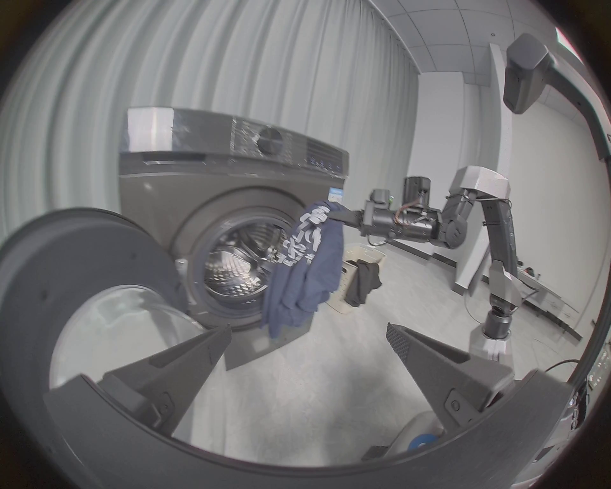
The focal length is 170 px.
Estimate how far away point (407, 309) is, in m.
1.061
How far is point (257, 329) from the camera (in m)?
0.525
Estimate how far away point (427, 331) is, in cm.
85.6
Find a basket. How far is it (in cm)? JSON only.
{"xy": [357, 252], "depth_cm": 119.4}
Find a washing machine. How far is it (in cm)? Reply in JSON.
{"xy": [219, 187], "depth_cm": 30.3}
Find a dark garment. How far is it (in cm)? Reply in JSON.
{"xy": [366, 279], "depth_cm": 79.8}
